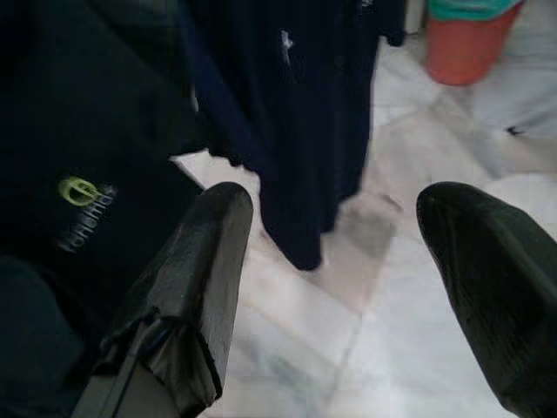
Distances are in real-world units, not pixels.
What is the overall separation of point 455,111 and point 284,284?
0.693 meters

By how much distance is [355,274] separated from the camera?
79.2 cm

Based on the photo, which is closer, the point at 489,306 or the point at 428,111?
the point at 489,306

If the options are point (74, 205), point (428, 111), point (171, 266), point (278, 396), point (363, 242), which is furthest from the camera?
point (428, 111)

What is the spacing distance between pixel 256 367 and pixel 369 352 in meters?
0.232

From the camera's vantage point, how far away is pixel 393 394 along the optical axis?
2.128ft

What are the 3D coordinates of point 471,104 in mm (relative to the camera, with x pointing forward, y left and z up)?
(1005, -555, 289)

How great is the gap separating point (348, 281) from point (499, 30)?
2.441 ft

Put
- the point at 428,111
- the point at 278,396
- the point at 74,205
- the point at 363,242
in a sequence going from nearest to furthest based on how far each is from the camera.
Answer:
the point at 74,205
the point at 278,396
the point at 363,242
the point at 428,111

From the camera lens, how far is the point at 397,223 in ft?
2.752

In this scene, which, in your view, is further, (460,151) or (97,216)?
(460,151)

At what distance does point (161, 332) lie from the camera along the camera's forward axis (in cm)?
6.8

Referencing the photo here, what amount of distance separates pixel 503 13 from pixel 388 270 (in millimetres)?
678

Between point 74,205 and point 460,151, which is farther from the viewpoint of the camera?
point 460,151

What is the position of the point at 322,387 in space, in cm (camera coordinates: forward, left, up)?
(67.7, -8.5, -35.6)

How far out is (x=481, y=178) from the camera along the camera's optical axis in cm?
85.7

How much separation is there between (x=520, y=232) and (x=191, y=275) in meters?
0.061

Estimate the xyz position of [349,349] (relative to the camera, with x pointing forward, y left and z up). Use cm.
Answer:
(70.6, -14.3, -29.4)

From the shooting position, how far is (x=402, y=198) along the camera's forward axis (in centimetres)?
86.9

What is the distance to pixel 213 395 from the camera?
7.5cm

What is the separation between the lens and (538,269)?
0.193 ft

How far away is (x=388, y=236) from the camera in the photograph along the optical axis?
2.715ft

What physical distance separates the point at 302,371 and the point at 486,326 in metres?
0.701
